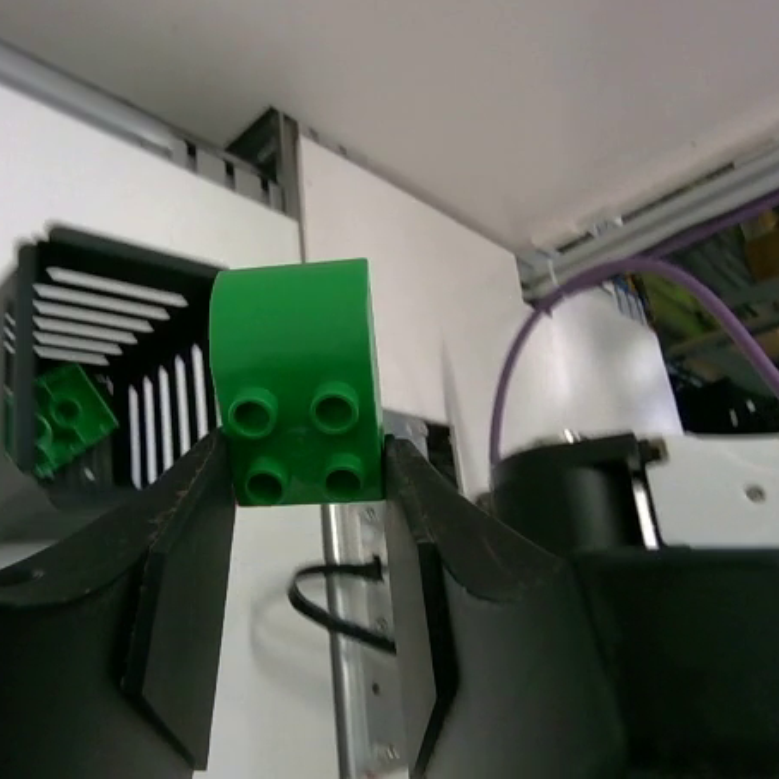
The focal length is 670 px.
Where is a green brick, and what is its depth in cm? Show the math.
Position in the image: (292, 332)
Edges: (285, 267), (305, 501)
Size in pixels = √((305 - 285)² + (501 - 267)²) = 235 px
Physical size ≈ 4.8 cm
Distance from the camera = focal length · physical size / size in pixels = 670 · 4.8 / 235 = 13.7 cm
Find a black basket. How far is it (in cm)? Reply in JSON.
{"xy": [114, 307], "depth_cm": 24.5}
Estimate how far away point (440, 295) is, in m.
0.533
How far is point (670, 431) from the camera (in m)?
0.806
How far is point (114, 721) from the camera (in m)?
0.068
